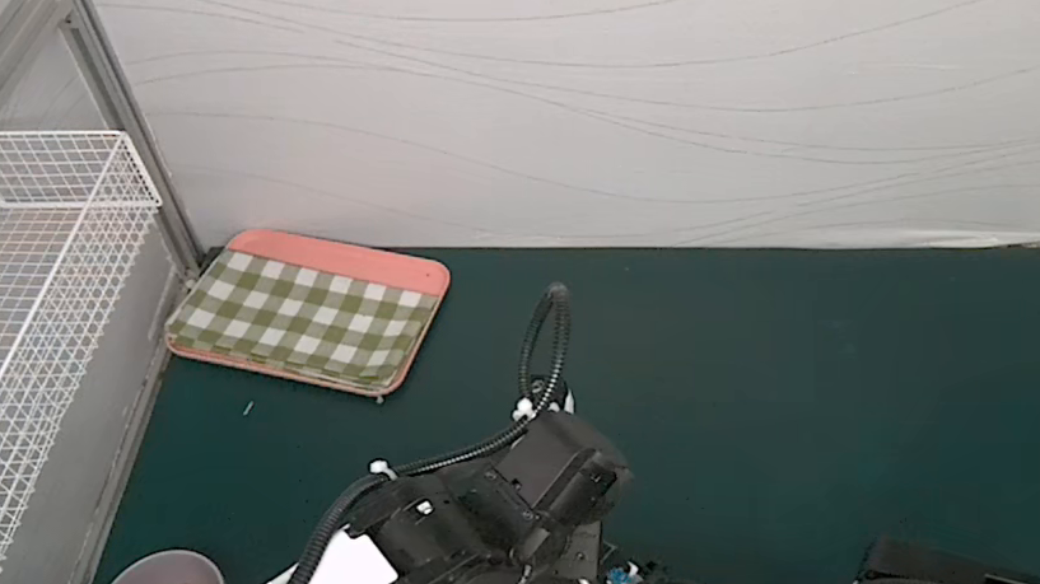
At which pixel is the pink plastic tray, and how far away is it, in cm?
(307, 253), 123.2 cm
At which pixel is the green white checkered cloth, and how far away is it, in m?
(278, 316), 1.162 m
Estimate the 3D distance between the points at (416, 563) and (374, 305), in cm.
70.2
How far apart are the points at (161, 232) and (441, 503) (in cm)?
84.3
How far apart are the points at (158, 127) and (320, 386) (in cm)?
36.6
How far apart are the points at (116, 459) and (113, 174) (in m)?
0.476
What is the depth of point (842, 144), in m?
1.163
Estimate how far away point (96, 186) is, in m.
0.725
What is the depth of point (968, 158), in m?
1.170
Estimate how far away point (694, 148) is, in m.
1.166
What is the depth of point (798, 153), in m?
1.183
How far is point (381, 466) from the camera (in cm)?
57.7
